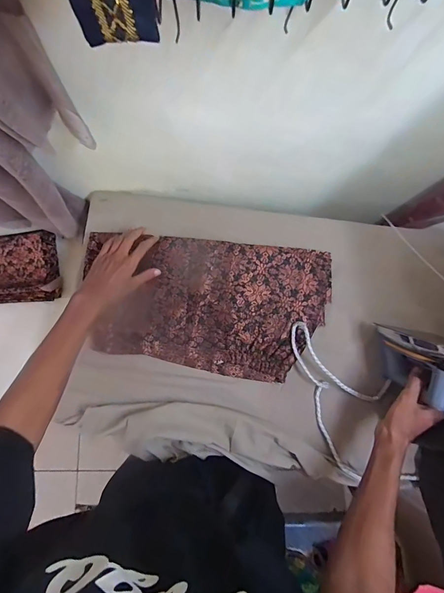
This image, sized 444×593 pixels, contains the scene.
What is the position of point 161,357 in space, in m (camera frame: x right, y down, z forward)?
(-0.120, 0.121, 0.624)

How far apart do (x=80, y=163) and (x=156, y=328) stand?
35.0 cm

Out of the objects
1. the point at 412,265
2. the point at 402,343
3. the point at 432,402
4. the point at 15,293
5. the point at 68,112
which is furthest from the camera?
the point at 15,293

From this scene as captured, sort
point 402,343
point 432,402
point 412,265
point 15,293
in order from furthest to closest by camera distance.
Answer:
1. point 15,293
2. point 412,265
3. point 402,343
4. point 432,402

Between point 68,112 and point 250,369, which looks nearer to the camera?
point 68,112

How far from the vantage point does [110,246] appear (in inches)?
22.97

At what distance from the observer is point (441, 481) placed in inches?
24.40

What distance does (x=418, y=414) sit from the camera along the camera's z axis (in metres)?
0.508

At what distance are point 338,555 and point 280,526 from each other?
131mm

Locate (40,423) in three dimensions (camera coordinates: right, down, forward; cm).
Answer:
(-23.6, 16.4, 40.1)

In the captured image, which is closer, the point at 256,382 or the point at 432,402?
the point at 432,402

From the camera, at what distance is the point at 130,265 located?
572 millimetres

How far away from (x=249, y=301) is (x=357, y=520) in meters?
0.373

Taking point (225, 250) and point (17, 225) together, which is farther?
point (17, 225)

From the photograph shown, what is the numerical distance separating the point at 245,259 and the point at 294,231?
156 millimetres

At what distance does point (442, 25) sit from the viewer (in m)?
0.368

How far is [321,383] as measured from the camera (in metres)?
0.609

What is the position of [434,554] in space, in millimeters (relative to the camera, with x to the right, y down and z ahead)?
(355, 433, 567)

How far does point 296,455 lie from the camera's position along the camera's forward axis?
0.604 m

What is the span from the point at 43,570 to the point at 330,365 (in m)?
0.564

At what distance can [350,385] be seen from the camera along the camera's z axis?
65.9 cm

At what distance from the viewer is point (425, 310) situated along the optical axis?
0.681 meters

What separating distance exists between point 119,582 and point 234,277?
0.481m
